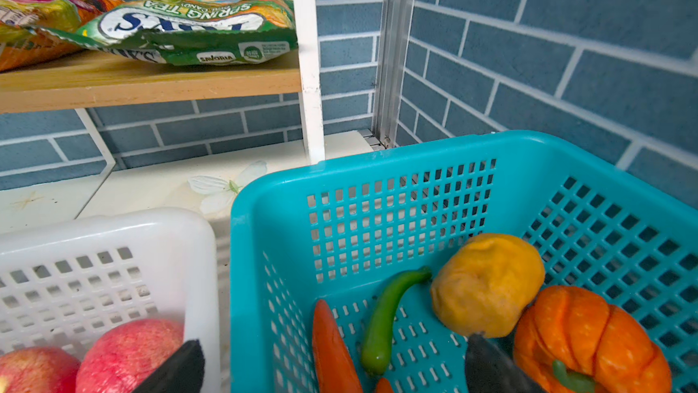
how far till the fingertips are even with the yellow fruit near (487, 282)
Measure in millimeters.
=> It's 77 millimeters.
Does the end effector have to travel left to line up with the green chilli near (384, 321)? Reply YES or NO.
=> NO.
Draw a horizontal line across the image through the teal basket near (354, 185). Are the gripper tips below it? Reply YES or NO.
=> YES.
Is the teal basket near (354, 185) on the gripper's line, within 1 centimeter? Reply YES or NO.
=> NO.
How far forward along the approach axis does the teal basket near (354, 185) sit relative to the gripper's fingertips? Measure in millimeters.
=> Approx. 125 millimeters.
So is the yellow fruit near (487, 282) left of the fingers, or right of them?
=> It's right for the yellow fruit near (487, 282).
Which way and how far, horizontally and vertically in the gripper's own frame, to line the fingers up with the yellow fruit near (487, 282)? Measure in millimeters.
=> Shift 109 millimeters right and 45 millimeters down.
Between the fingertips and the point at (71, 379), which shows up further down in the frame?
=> In the frame, the point at (71, 379) appears further down.
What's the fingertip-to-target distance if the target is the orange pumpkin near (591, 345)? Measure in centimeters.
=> About 15.5 centimeters.
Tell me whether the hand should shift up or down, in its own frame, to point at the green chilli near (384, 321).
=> It's down in the gripper's frame.
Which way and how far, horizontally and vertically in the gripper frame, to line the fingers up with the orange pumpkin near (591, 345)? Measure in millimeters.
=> Shift 143 millimeters right and 47 millimeters down.
